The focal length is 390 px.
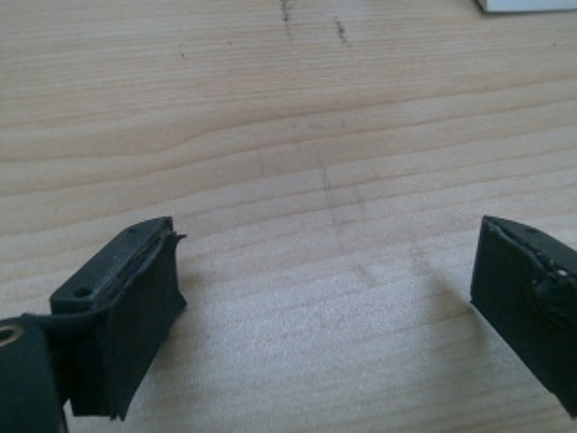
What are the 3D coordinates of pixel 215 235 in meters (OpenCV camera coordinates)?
(-0.022, 0.006, 0.115)

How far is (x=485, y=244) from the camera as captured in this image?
91mm

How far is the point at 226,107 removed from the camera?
13.8cm

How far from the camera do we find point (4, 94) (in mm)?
134

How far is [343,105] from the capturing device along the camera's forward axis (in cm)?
14.2

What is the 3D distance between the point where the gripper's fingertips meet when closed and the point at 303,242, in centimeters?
0.4

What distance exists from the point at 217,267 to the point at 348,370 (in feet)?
0.147

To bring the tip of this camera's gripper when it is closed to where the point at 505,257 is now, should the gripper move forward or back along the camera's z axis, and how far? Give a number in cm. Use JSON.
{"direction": "back", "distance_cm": 2.9}

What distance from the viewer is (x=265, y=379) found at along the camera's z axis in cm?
9.9

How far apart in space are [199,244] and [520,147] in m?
0.115

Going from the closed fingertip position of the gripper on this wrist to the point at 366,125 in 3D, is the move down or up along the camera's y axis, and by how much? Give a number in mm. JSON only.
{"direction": "up", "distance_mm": 40}

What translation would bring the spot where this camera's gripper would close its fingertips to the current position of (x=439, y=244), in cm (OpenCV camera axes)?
(3.7, 0.1, 0.5)

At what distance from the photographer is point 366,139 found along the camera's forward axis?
136 millimetres

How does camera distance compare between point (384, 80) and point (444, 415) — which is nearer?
point (444, 415)

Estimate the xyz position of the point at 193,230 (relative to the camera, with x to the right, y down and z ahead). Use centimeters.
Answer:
(-2.9, 0.4, 11.8)

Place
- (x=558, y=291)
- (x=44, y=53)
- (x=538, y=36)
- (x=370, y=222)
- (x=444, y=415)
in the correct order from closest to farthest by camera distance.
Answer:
(x=558, y=291) → (x=444, y=415) → (x=370, y=222) → (x=44, y=53) → (x=538, y=36)

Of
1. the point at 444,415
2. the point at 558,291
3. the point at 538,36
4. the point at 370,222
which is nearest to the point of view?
the point at 558,291

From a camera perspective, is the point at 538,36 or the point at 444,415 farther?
the point at 538,36

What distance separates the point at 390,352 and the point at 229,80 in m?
0.107

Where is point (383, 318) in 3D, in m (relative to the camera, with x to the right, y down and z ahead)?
(0.026, 0.028, 0.108)

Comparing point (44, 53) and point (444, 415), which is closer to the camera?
point (444, 415)

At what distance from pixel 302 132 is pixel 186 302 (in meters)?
0.068

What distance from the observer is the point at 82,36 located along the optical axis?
5.93 inches

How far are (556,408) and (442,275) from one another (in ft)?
0.144

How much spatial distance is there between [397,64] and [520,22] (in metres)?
0.067

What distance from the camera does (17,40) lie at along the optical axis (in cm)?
14.7

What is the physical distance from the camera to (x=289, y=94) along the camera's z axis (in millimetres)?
143
